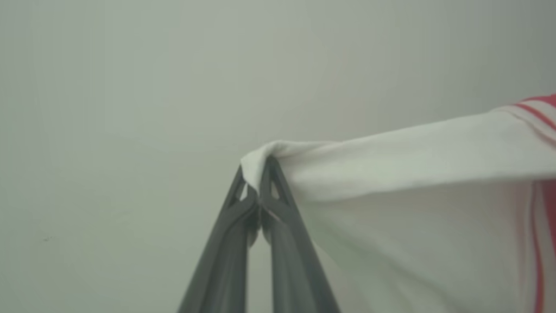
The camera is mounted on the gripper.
How far off is the point at [385, 113] from whoever took this picture? [centimetres]
Answer:
About 51.3 cm
What's the z-distance of the point at [432, 62] from the camera? [centimetres]
Answer:
About 52.9 cm
Need the closer of the point at [88, 172] and the point at [427, 78] to the camera.
Answer:
The point at [88, 172]
Distance of the point at [171, 276] from the lens? [centimetres]
Answer:
About 45.7 cm
What's the depth to the point at [7, 265]? [centimetres]
Answer:
About 43.2 cm
Please compute the straight-line distance between the point at [171, 276] and the point at [432, 62]. [centimetres]
Answer:
About 63.6 cm
How far away from the viewer does the point at [126, 274] sit? [centimetres]
Answer:
About 45.2 cm
dist the point at [126, 274] to the point at [88, 172]? [centimetres]
Answer:
About 18.7 cm
